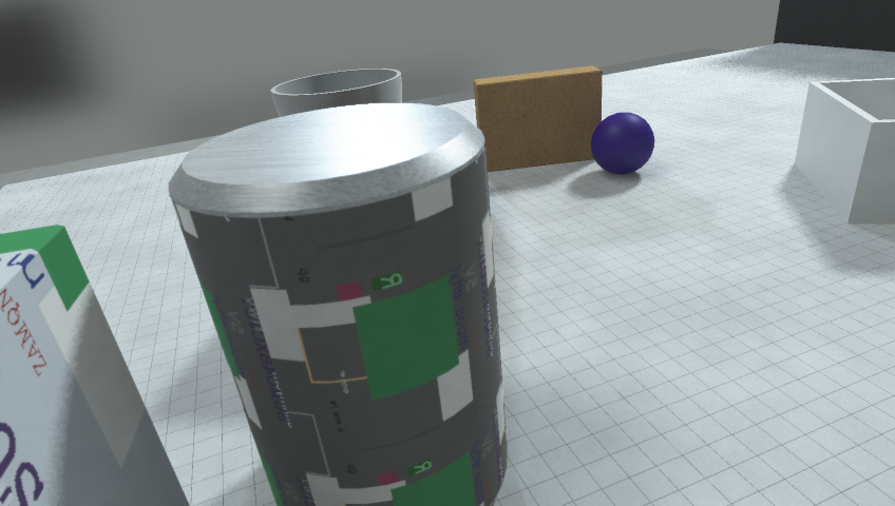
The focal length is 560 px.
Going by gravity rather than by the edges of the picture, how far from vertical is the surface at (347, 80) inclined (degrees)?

4

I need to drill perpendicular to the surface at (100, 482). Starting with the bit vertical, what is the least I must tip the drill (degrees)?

90

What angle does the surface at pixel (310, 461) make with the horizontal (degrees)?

90

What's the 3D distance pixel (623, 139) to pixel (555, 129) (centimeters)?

6.3

